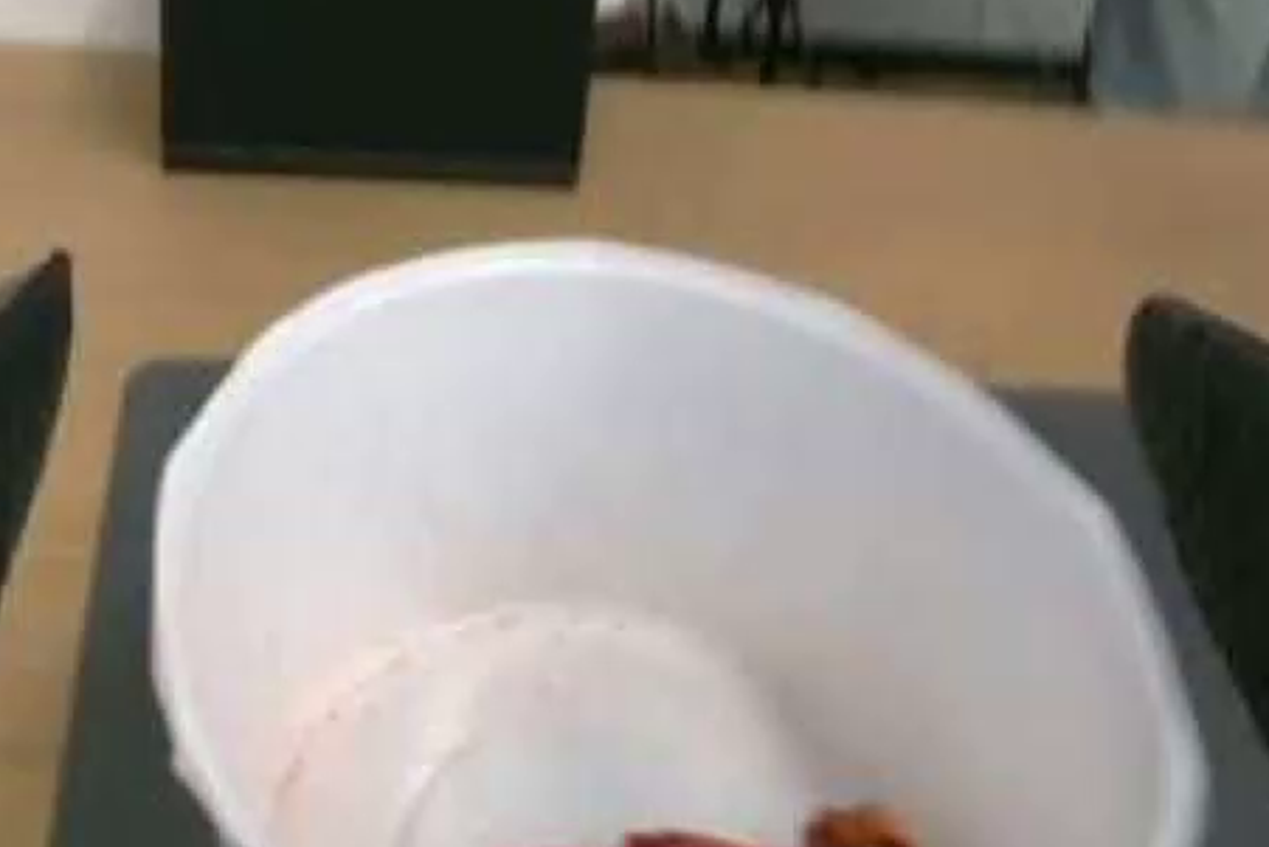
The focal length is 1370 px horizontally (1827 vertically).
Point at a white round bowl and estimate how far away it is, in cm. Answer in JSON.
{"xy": [766, 567], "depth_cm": 40.4}
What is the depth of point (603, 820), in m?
0.39
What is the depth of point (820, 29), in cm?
312.3
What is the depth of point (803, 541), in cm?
39.9
